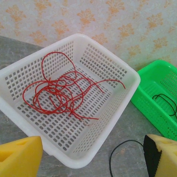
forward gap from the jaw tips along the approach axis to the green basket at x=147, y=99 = 310 mm.
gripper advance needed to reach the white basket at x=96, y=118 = 283 mm.
